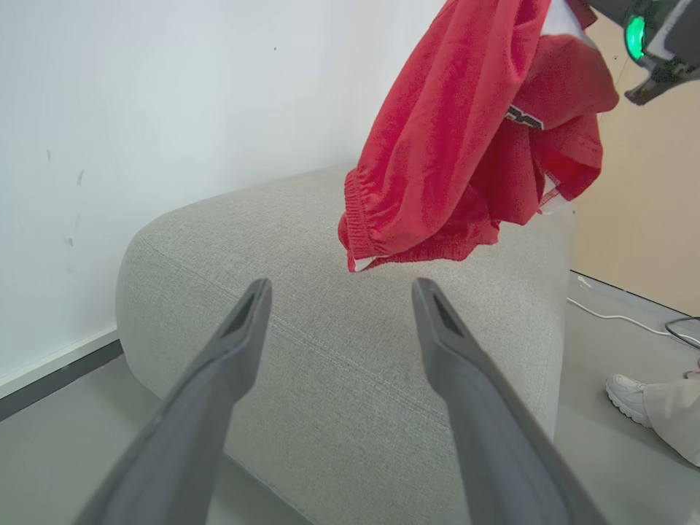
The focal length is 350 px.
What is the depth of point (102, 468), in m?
0.486
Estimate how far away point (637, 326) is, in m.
1.160
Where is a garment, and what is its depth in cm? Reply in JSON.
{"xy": [482, 148], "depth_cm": 20.0}
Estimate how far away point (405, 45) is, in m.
1.052
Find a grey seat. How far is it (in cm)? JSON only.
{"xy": [340, 434], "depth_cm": 33.0}
